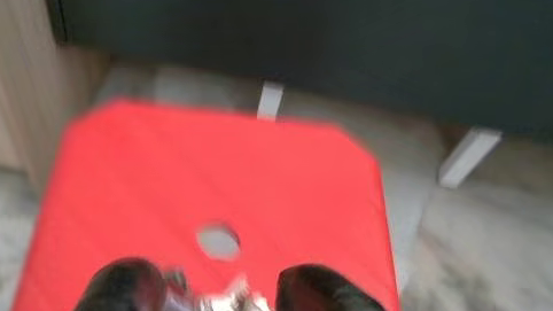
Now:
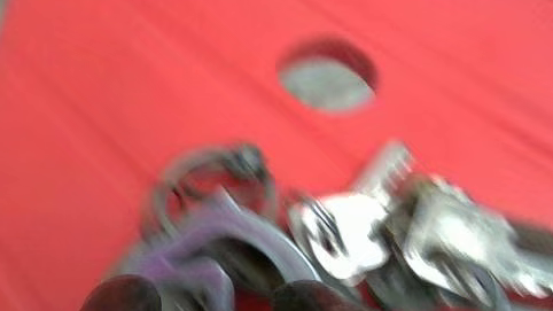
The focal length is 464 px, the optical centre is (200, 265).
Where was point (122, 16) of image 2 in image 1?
[127, 188]
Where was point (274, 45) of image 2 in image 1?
[198, 218]
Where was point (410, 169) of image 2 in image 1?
[245, 284]
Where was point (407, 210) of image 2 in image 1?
[241, 301]
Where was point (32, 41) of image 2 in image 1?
[80, 191]
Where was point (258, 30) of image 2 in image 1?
[191, 209]
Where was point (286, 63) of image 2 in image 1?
[201, 228]
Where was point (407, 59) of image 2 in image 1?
[252, 236]
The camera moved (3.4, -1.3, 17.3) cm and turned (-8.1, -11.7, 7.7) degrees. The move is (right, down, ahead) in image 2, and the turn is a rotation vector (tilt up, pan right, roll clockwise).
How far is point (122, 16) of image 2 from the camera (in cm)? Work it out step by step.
Same point in image 1: (127, 188)
Lens distortion: small
Without the rotation = (127, 188) rotated by (8.1, 11.7, -7.7) degrees = (207, 124)
Shift in y = 124 - 16 = 108 px
Pixels from centre = 124 - 265 = -141 px
Depth = (focal length * move down - pixels from centre * move ahead) / shift = (464 * (-1.3) - (-141) * 17.3) / 108 = (-603.2 - (-2439.3)) / 108 = 1836.1 / 108 = 17.0 cm
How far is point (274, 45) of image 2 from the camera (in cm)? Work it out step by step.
Same point in image 1: (198, 218)
Lens distortion: small
Without the rotation = (198, 218) rotated by (8.1, 11.7, -7.7) degrees = (284, 143)
Shift in y = 143 - 45 = 98 px
Pixels from centre = 143 - 265 = -122 px
Depth = (focal length * move down - pixels from centre * move ahead) / shift = (464 * (-1.3) - (-122) * 17.3) / 98 = (-603.2 - (-2110.6)) / 98 = 1507.4 / 98 = 15.4 cm
